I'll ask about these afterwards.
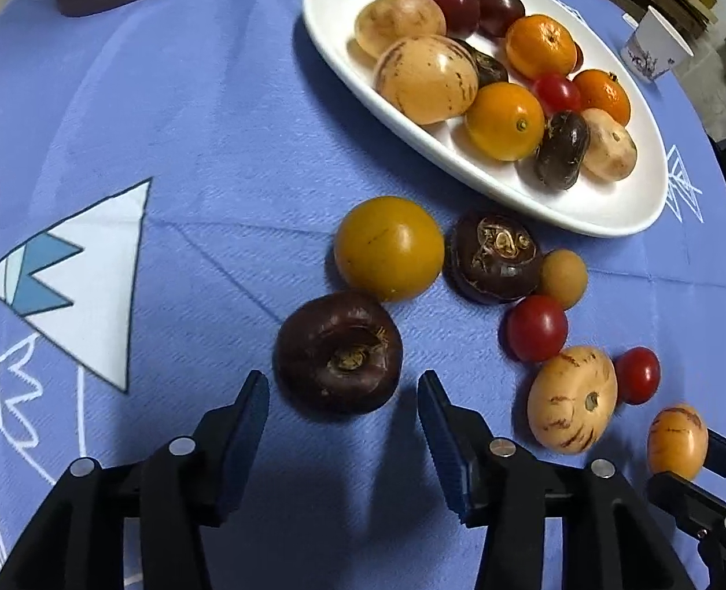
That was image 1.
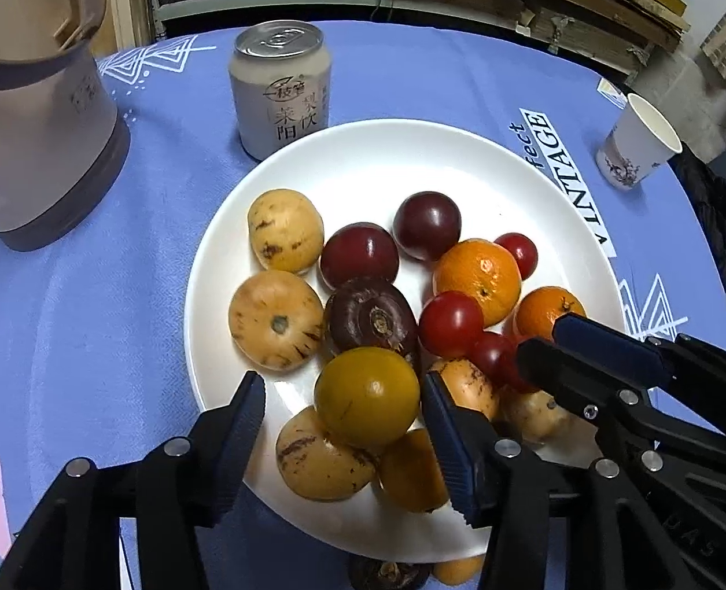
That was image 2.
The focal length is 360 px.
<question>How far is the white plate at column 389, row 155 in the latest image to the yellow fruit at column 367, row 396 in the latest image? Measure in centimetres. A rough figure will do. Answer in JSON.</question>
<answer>{"result_cm": 17}</answer>
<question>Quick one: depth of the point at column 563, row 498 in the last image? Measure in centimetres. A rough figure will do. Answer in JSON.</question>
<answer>{"result_cm": 6}</answer>
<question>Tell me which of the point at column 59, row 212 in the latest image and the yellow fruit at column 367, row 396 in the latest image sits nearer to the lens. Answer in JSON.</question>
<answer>{"result": "yellow fruit at column 367, row 396 in the latest image"}</answer>
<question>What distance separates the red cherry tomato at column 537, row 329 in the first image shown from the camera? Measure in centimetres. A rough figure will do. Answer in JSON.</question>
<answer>{"result_cm": 13}</answer>
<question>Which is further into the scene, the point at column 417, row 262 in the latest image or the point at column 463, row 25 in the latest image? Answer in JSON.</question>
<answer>{"result": "point at column 463, row 25 in the latest image"}</answer>
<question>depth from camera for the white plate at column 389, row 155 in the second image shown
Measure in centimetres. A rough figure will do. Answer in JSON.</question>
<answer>{"result_cm": 22}</answer>
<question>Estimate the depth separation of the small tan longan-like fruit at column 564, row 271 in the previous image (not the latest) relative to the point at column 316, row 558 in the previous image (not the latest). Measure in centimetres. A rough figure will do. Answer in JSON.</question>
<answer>{"result_cm": 2}</answer>
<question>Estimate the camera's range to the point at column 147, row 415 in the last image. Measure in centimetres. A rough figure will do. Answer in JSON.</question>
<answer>{"result_cm": 16}</answer>
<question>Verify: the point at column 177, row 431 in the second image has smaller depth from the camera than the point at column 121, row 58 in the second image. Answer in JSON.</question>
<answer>{"result": true}</answer>
